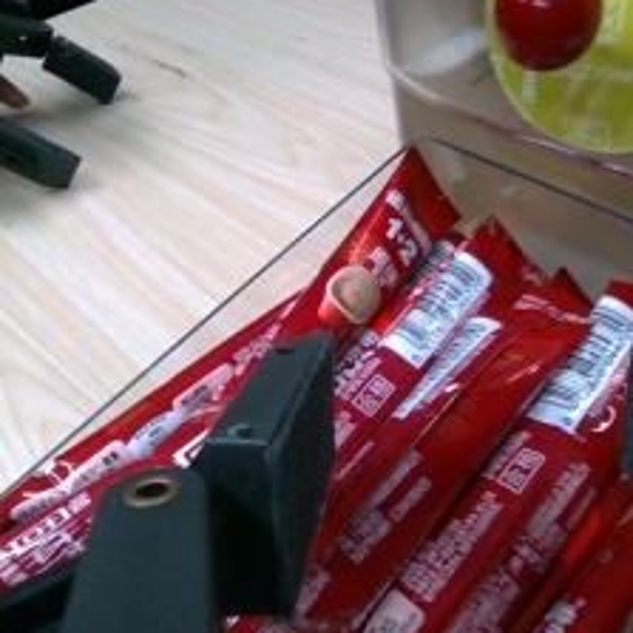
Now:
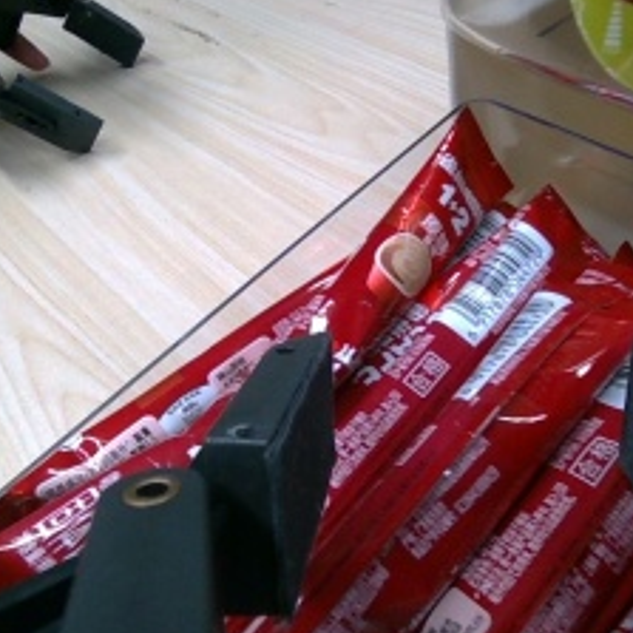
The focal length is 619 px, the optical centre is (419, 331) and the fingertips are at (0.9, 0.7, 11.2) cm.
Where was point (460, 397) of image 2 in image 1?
[396, 416]
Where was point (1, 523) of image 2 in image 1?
out of view
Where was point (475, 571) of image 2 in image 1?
[412, 574]
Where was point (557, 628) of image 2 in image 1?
[485, 623]
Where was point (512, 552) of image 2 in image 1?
[445, 555]
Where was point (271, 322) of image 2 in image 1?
[232, 350]
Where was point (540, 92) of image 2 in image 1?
[478, 134]
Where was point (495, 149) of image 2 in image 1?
[442, 183]
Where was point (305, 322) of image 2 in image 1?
[262, 350]
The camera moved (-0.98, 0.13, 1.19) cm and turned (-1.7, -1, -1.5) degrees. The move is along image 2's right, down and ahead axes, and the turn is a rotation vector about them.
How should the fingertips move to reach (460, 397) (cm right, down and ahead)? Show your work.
Same point in image 1: (396, 416)
Lens distortion: small
Without the rotation = (396, 416) rotated by (1.7, 1, 1.5) degrees = (405, 397)
Parallax in x = 405 - 460 = -55 px
Pixels from centre = 405 - 419 = -14 px
Depth = (focal length * move right - pixels from centre * move ahead) / parallax = (619 * (-0.98) - (-14) * 1.19) / (-55) = (-606.62 - (-16.66)) / (-55) = -589.96 / (-55) = 10.7 cm
Right of the camera = (x - centre x) * depth / focal length = (460 - 419) * 10.7 / 619 = 0.7 cm
Down from the camera = (y - centre y) * depth / focal length = (397 - 331) * 10.7 / 619 = 1.1 cm
From the fingertips = (right, down, depth) - fingertips = (0.7, 1.1, 10.7) - (0.9, 0.7, 11.2) = (-0.2, 0.4, -0.5) cm
If I closed now, would that point be between the fingertips? yes
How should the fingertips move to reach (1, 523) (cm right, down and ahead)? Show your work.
Same point in image 1: out of view, so can't triangulate
Depth by eye: about 10.9 cm
Right of the camera = (x - centre x) * depth / focal length = (1 - 419) * 10.9 / 619 = -7.4 cm
Down from the camera = (y - centre y) * depth / focal length = (523 - 331) * 10.9 / 619 = 3.4 cm
From the fingertips = (right, down, depth) - fingertips = (-7.4, 3.4, 10.9) - (0.9, 0.7, 11.2) = (-8.3, 2.7, -0.3) cm
If I closed now, would that point be between the fingertips? no
